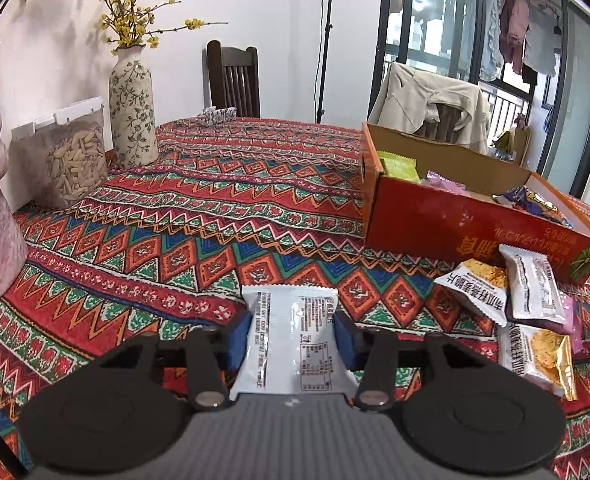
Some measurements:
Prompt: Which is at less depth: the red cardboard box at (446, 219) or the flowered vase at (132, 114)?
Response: The red cardboard box.

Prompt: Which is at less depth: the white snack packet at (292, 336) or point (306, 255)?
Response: The white snack packet at (292, 336).

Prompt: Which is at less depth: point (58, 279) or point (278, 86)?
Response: Point (58, 279).

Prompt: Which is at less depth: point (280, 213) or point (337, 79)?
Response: Point (280, 213).

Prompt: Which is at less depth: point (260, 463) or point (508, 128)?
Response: Point (260, 463).

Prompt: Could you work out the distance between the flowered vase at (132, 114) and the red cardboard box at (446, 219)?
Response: Approx. 41.5 centimetres.

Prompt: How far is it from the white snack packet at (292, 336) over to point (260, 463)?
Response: Approx. 9.1 centimetres.

